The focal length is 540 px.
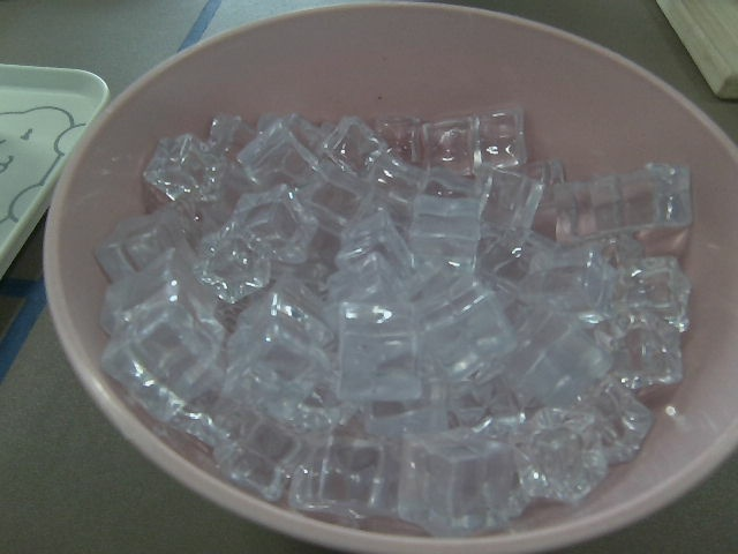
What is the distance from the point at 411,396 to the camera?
0.156m

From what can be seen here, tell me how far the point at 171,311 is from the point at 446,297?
8.4 centimetres

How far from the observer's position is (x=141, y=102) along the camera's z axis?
18.6cm

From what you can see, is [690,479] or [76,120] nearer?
[690,479]

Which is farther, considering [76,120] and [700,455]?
[76,120]

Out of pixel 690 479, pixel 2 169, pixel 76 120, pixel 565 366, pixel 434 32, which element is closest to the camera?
pixel 690 479

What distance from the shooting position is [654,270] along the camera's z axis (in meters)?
0.170

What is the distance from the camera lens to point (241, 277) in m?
0.178

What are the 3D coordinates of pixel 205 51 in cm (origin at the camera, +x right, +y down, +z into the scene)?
(-6.0, -8.4, 19.8)

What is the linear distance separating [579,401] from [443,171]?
4.07 inches

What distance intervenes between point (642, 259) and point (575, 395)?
0.053 metres

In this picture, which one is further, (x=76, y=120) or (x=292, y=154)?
(x=76, y=120)

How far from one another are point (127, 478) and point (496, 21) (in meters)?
0.218

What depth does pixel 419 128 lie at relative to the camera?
227mm

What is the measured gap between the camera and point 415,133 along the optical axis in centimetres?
22.8

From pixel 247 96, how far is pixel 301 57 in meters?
0.027

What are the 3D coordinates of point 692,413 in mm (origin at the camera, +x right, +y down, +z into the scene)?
(84, 35, 138)

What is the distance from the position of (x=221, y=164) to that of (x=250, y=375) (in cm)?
8.2

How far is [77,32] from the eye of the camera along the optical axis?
0.374 meters

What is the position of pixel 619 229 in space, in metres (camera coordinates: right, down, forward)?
(0.085, -0.017, 0.183)

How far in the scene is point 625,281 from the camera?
175 millimetres

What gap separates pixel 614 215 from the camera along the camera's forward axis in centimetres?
18.5

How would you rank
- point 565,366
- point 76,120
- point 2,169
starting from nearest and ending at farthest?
point 565,366 → point 2,169 → point 76,120
